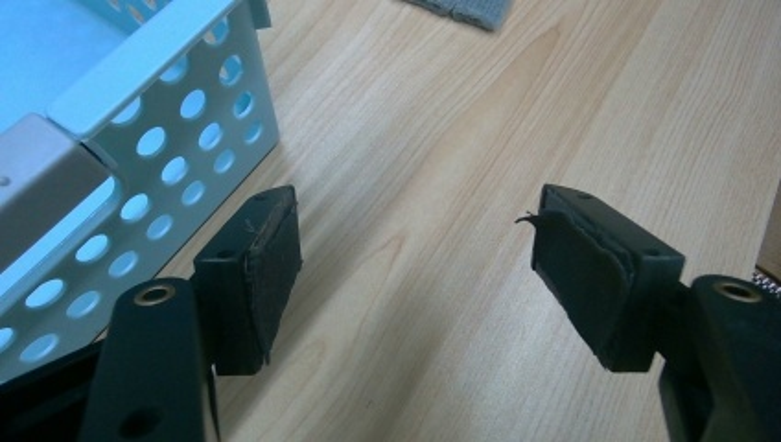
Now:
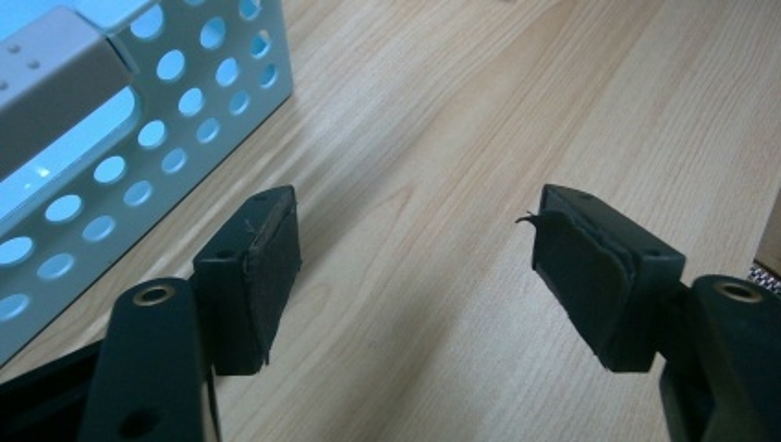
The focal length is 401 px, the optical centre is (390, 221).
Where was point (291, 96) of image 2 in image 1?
[278, 144]
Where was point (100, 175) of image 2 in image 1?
[82, 256]
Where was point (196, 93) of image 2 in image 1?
[178, 161]
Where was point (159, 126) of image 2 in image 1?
[142, 198]
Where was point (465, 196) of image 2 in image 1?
[457, 241]
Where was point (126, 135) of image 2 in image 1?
[108, 214]
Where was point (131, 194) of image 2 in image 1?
[116, 265]
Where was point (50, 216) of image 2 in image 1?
[31, 303]
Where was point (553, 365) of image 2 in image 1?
[553, 415]
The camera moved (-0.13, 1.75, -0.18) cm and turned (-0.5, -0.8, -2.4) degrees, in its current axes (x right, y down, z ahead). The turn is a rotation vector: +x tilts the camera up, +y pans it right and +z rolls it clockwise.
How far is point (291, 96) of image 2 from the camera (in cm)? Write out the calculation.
Match in image 1: (278, 144)
Lens distortion: small
Corrected for the turn = (278, 144) rotated by (0.5, 0.8, 2.4) degrees = (287, 136)
Disparity in y = 136 - 96 = 40 px
Pixels from centre = 136 - 221 = -85 px
Depth = (focal length · move down - pixels from centre · move ahead) / disparity = (401 · 1.75 - (-85) · (-0.18)) / 40 = (701.75 - 15.3) / 40 = 686.45 / 40 = 17.2 cm
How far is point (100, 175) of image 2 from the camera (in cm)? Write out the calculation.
Match in image 1: (82, 256)
Lens distortion: small
Corrected for the turn = (82, 256) rotated by (0.5, 0.8, 2.4) degrees = (90, 239)
Disparity in y = 239 - 175 = 64 px
Pixels from centre = 239 - 221 = 18 px
Depth = (focal length · move down - pixels from centre · move ahead) / disparity = (401 · 1.75 - 18 · (-0.18)) / 64 = (701.75 - (-3.24)) / 64 = 704.99 / 64 = 11.0 cm
